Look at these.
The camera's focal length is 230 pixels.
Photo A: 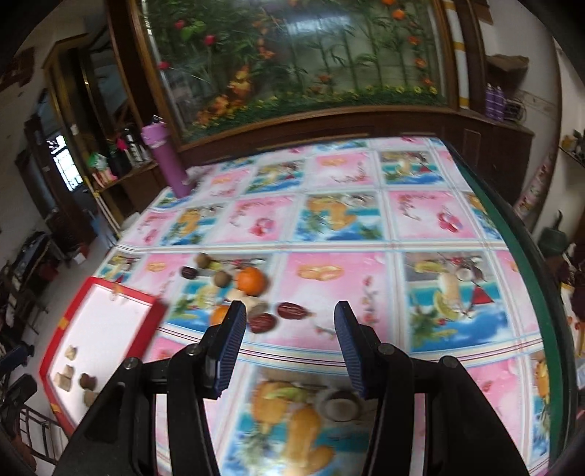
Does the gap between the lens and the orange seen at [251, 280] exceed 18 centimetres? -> yep
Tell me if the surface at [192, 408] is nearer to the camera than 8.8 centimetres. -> yep
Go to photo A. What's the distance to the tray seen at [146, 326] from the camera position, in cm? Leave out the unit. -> 23.1
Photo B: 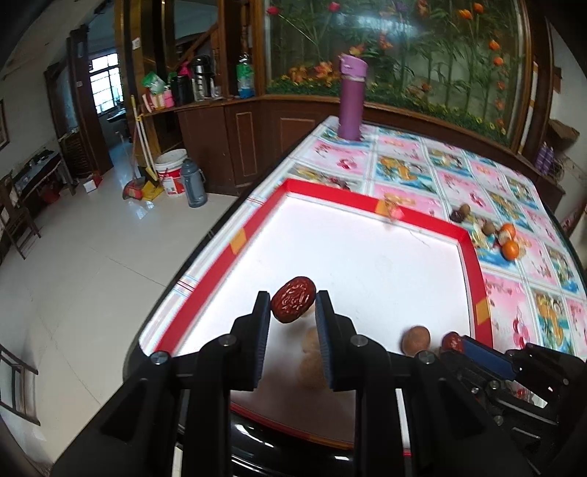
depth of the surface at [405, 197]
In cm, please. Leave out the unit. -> 32.9
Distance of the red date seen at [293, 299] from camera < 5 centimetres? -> nope
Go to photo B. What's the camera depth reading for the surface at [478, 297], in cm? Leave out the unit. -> 16.9
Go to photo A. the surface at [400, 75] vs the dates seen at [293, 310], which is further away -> surface at [400, 75]
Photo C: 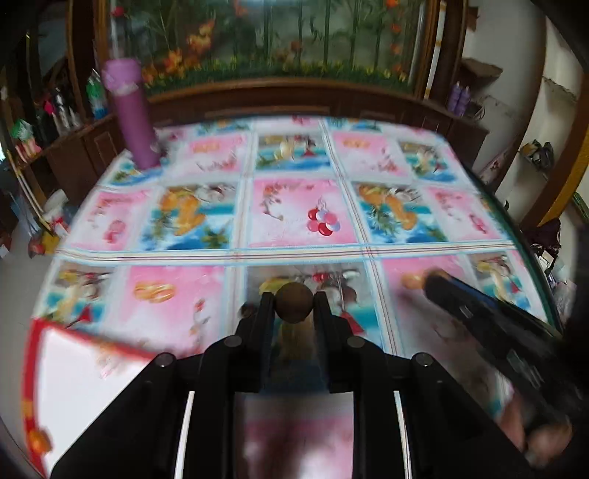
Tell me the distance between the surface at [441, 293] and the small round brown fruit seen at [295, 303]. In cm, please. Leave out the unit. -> 9.8
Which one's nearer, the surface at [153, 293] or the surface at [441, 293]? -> surface at [441, 293]
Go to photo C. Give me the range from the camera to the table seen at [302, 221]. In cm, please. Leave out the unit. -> 27.0
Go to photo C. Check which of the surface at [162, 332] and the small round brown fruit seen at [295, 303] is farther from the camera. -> surface at [162, 332]
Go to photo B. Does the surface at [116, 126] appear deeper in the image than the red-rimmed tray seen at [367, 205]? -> yep
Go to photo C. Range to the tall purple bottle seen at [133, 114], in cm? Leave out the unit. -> 26.3
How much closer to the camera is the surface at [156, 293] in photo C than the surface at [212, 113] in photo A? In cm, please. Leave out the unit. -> 97.1
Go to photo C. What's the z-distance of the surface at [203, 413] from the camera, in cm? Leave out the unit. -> 4.5
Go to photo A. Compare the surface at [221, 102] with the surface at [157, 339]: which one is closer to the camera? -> surface at [157, 339]
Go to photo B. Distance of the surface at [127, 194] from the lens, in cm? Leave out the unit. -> 172.6
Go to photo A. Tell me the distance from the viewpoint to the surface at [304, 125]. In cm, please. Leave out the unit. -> 109.7
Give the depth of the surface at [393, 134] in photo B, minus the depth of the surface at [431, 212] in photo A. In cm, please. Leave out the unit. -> 27.3
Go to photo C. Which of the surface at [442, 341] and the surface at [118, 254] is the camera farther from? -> surface at [118, 254]
